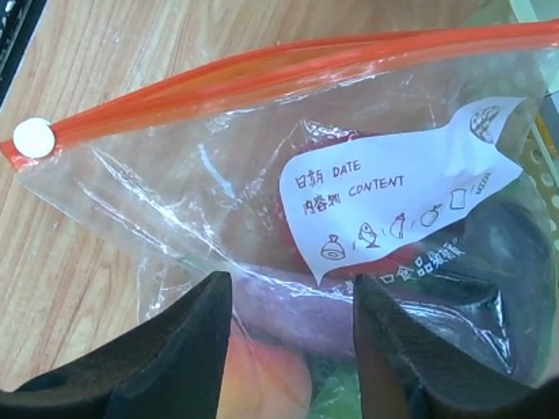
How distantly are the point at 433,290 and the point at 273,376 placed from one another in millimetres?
77

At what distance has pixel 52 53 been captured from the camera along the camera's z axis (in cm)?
27.8

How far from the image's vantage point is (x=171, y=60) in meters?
0.290

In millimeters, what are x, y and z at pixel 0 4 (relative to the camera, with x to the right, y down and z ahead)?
(-140, -103, 275)

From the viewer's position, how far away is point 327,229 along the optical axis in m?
0.215

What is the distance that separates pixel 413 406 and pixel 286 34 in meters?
0.272

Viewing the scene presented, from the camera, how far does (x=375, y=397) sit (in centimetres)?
10.2

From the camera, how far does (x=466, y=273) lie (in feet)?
0.739

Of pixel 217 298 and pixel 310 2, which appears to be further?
pixel 310 2

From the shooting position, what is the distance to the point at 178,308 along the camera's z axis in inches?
4.54

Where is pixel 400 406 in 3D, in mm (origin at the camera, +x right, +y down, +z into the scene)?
(17, 28, 73)

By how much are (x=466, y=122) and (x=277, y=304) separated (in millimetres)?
113

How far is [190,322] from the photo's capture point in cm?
10.5

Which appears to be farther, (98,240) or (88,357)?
(98,240)

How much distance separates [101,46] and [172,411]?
24.0 centimetres

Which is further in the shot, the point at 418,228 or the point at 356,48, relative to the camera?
the point at 418,228

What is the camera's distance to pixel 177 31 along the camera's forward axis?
0.292 m
